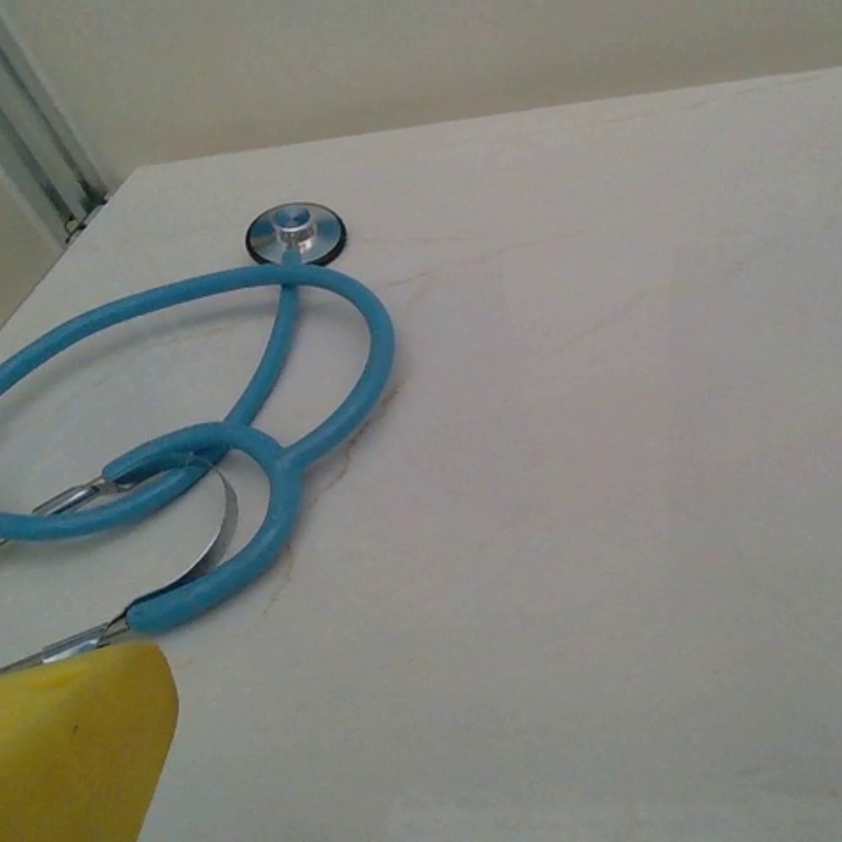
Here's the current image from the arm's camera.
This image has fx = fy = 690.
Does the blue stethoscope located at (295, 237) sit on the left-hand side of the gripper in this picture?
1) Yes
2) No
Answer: 1
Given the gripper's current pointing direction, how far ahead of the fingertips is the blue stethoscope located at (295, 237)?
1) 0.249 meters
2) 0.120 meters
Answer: 1
